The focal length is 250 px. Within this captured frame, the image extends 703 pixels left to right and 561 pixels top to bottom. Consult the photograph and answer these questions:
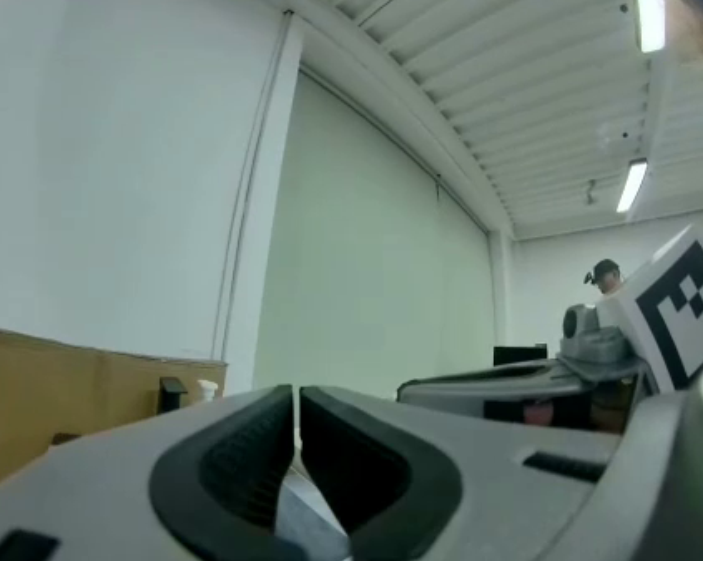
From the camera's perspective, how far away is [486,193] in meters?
3.108

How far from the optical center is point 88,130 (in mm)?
364

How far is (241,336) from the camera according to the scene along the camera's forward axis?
657 mm

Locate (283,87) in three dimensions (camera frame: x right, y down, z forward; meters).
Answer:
(-0.252, -0.810, 0.844)

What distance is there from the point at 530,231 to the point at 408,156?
3.443 meters

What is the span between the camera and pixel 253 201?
2.354ft

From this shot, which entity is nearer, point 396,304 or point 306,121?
point 306,121

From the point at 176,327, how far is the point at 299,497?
537 millimetres

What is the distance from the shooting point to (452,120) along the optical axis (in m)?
2.140

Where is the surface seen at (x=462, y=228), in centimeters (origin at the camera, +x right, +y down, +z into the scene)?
(134.3, -60.8, 292.6)

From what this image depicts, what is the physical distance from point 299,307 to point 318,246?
0.315m

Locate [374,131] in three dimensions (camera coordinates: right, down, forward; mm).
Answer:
(208, -1112, 1724)

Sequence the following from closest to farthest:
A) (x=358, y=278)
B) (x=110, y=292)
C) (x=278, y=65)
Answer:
(x=110, y=292) < (x=278, y=65) < (x=358, y=278)

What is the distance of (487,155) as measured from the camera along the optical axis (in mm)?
2608

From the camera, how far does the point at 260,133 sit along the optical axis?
765 mm

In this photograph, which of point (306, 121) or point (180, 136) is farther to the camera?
point (306, 121)

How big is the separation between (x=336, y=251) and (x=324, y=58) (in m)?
1.220

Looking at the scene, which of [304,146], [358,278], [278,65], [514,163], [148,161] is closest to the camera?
[148,161]

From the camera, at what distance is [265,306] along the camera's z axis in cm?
94.8

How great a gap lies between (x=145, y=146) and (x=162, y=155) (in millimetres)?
54

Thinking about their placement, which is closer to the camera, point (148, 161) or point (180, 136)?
point (148, 161)

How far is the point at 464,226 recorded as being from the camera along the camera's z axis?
3006mm

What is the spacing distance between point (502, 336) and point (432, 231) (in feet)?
7.344
